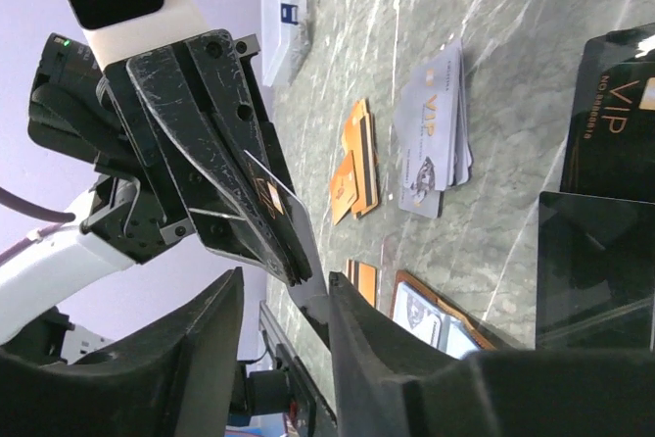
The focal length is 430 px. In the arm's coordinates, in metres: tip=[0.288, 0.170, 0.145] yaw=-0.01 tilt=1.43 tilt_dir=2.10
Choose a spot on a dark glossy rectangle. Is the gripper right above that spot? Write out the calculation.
Dark glossy rectangle: at (599, 232)
Going straight down, the gripper lands at: (573, 280)
Error right in the image: about 0.017 m
Error up in the image: about 0.019 m
Image right, in the arm's axes = (cos(yaw), sin(yaw)) = (cos(-0.01), sin(-0.01)) = (1.000, -0.010)
Image up, in the arm's axes = (-sin(yaw), cos(yaw)) = (0.010, 1.000)
Move = error right * image right + error up * image up = 0.017 * (1.000, -0.010) + 0.019 * (0.010, 1.000) = (0.017, 0.019) m
Target = tip + move = (0.288, 0.170) + (0.017, 0.019) = (0.305, 0.189) m
Length of the move = sqrt(0.017^2 + 0.019^2) = 0.025 m
Lined up (within 0.02 m)? 0.025 >= 0.02, so no
